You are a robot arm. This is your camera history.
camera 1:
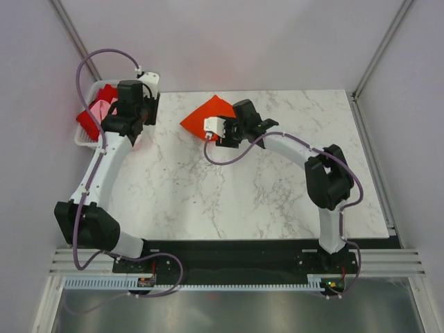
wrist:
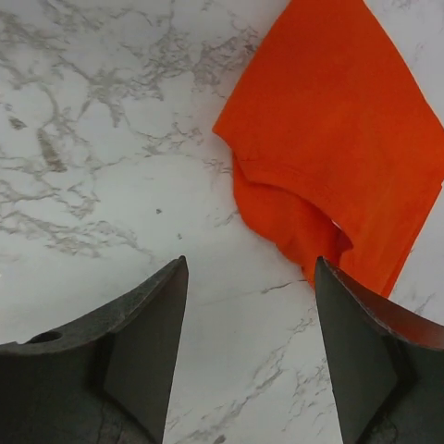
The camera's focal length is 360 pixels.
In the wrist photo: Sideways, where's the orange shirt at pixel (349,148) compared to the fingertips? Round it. right 7 cm
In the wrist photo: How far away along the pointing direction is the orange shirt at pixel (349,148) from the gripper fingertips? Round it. approx. 13 cm
